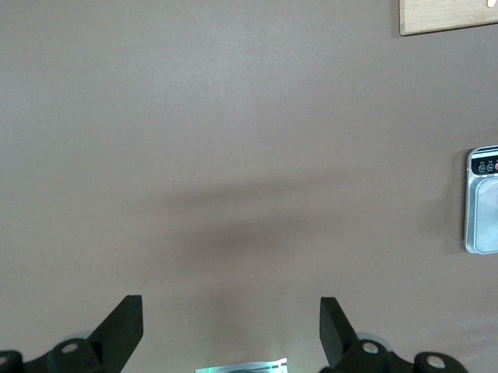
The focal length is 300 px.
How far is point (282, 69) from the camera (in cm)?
49.7
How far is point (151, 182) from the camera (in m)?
0.535
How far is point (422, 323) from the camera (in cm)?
63.0
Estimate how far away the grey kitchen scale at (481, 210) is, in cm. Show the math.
True size ≈ 19.6 cm
Edges: (481, 148), (481, 253)
Size in pixels = 253 - 148 = 105 px
Depth = focal length · true size / size in pixels = 300 · 19.6 / 105 = 56.0 cm
